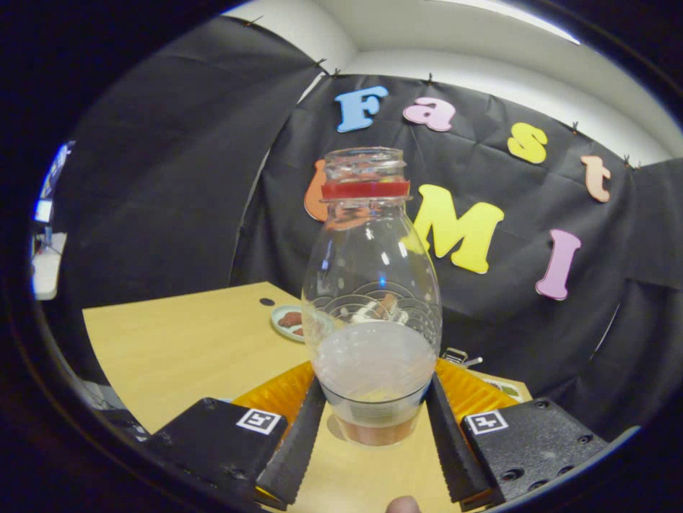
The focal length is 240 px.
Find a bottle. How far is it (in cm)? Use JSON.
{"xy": [370, 290], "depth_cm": 8.3}
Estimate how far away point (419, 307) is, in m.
0.088
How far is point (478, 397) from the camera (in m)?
0.087
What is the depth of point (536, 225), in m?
0.735
